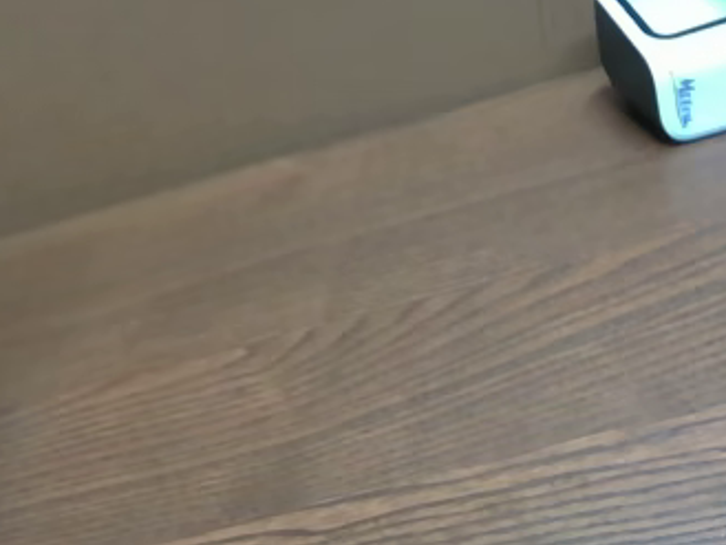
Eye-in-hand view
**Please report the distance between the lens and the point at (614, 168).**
Approx. 18.3 in

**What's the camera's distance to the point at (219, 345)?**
Approx. 16.7 in

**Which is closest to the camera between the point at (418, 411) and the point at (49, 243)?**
The point at (418, 411)

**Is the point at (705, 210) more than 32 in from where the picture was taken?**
No

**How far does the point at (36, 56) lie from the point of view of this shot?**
Approx. 23.4 in

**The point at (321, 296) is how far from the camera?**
Approx. 17.2 in

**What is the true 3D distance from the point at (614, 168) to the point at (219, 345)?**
Approx. 10.8 in

